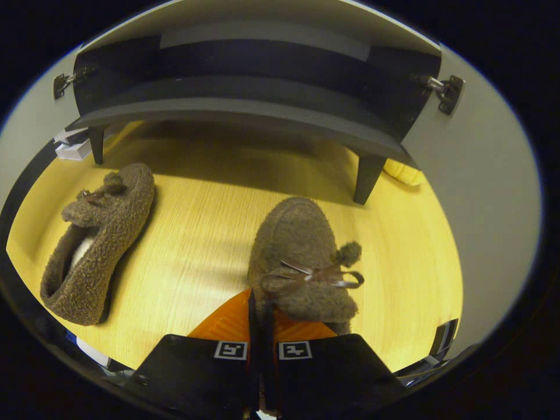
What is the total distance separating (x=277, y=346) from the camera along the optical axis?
0.062 meters

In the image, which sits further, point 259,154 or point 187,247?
point 259,154

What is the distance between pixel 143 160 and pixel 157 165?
4.1 centimetres

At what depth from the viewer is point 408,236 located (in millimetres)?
262

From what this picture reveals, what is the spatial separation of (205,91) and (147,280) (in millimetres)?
271

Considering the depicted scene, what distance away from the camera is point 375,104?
22.1 cm

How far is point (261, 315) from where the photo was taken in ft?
0.329

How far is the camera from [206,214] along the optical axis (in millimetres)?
214

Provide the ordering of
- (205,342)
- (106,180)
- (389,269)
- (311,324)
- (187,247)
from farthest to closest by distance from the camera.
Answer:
(389,269) > (187,247) > (106,180) > (311,324) > (205,342)

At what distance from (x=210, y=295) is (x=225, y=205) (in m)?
0.126

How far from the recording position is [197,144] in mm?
292

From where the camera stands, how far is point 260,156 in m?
0.300

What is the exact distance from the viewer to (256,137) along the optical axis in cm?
33.6

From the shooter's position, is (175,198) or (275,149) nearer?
(175,198)

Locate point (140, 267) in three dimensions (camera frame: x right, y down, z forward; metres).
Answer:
(-0.153, 0.073, 0.154)

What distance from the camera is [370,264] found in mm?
217

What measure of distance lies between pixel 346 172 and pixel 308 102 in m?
0.171

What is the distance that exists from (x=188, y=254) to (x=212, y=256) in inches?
1.11

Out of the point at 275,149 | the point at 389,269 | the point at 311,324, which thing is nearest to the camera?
the point at 311,324

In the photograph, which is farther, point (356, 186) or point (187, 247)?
point (356, 186)

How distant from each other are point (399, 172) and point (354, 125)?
22.5 centimetres

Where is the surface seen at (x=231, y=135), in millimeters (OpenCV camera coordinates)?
(-92, -168, 327)

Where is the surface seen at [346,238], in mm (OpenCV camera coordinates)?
(89, 42, 235)
